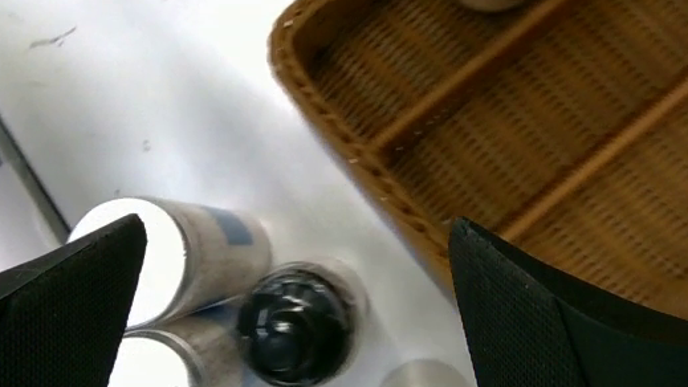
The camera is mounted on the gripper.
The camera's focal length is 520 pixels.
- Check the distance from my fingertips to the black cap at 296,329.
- Approximately 0.103 metres.
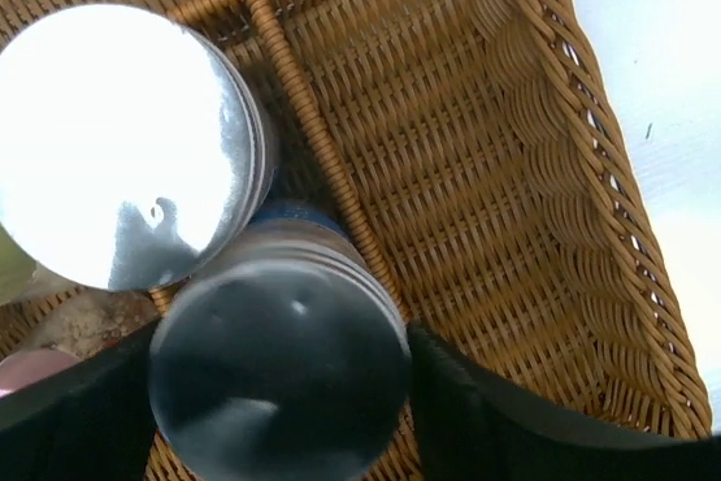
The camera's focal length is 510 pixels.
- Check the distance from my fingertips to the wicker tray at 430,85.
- Approximately 0.154 metres.
